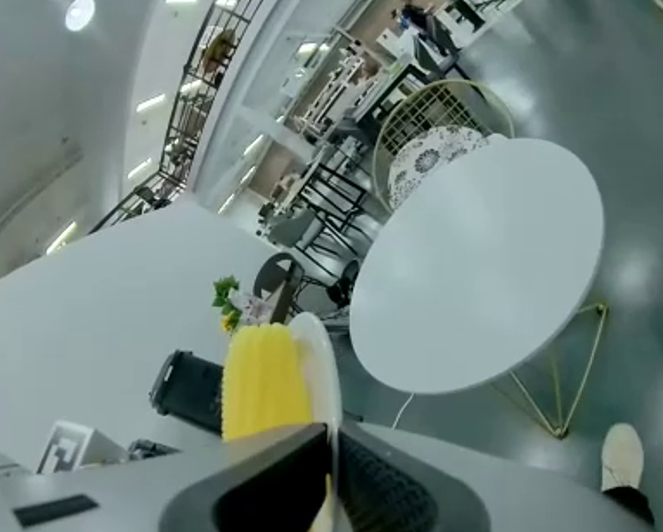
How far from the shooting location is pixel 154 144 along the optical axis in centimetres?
522.8

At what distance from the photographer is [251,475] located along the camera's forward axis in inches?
2.24

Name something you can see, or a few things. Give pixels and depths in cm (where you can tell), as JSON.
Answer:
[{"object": "corn", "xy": [263, 380], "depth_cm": 12.8}, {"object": "plate", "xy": [319, 380]}, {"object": "table", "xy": [476, 269], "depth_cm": 34.8}]

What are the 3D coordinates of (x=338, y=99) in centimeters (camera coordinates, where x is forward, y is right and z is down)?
(425.4, 10.9, -289.4)

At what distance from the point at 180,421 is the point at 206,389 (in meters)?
0.481

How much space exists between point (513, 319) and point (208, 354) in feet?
9.092

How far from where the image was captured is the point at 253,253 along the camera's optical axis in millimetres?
3734

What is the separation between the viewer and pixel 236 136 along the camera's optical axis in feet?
15.839

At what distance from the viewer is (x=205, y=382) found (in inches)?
77.47

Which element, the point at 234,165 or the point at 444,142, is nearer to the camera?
the point at 444,142

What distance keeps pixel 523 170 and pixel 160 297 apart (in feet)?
10.468

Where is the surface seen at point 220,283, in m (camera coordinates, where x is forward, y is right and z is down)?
(1.380, -0.609, 0.086)

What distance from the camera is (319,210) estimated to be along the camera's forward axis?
8.311ft

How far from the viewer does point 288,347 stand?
5.43 inches

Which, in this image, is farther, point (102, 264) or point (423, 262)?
point (102, 264)

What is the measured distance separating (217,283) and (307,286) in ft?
4.051

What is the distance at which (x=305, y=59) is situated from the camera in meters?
4.243

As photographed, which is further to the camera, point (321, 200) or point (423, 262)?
point (321, 200)
